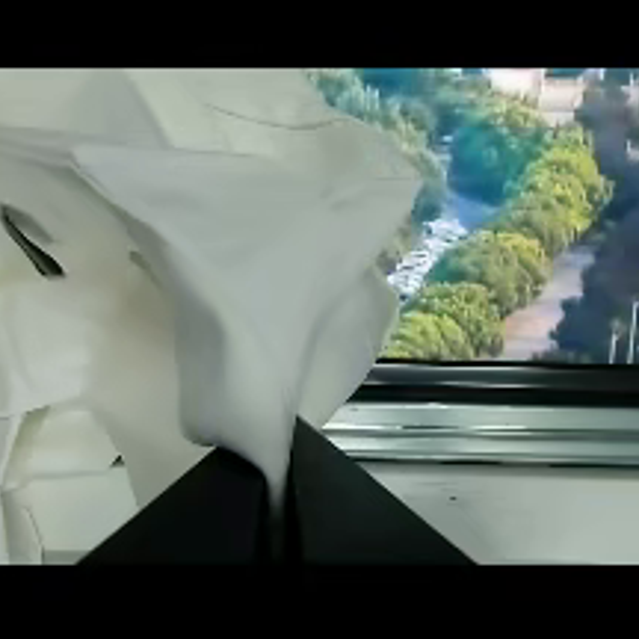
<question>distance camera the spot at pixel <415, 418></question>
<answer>434 millimeters</answer>
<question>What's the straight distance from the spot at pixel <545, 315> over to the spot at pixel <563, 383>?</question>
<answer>47 millimeters</answer>
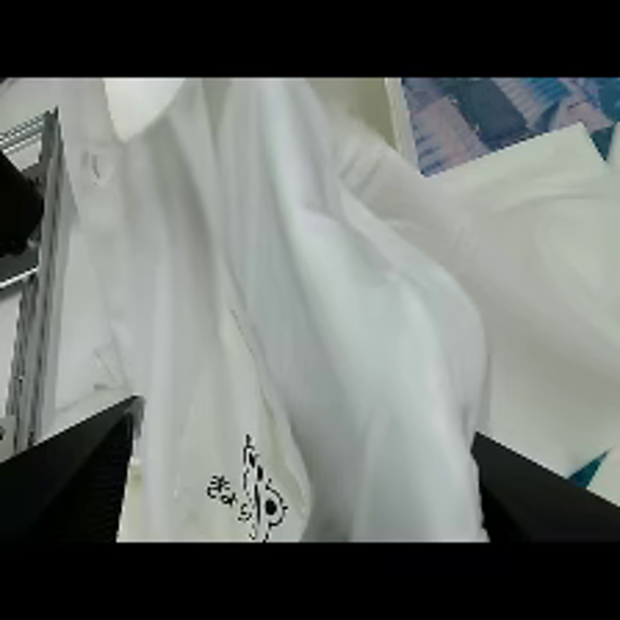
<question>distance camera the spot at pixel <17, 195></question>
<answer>659 millimeters</answer>
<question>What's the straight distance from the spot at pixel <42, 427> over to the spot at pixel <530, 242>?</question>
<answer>394 millimeters</answer>
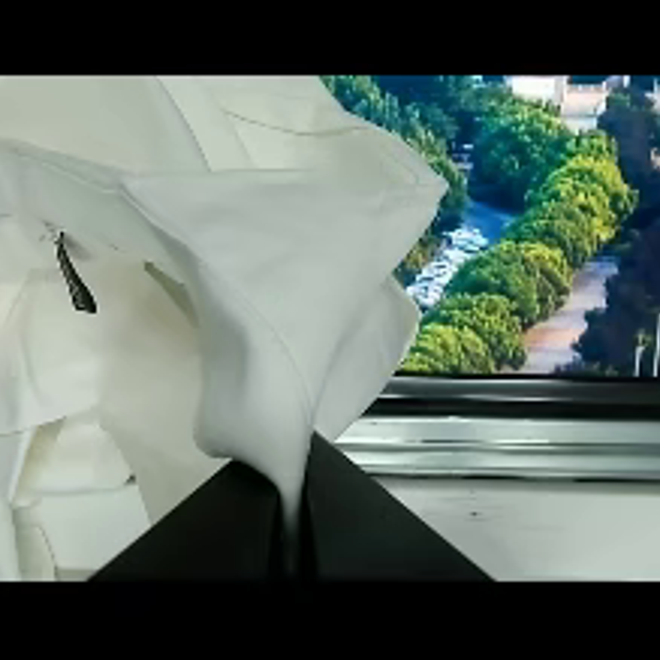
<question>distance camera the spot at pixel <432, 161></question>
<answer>394 millimeters</answer>
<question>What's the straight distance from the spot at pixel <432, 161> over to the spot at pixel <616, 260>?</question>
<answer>119 millimeters</answer>
